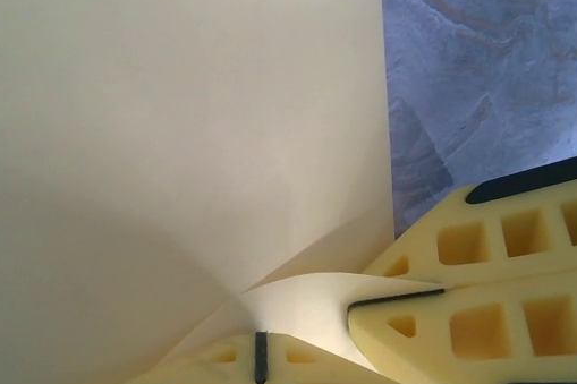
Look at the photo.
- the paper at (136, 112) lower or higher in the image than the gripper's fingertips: higher
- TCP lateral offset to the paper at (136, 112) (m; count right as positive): -0.020
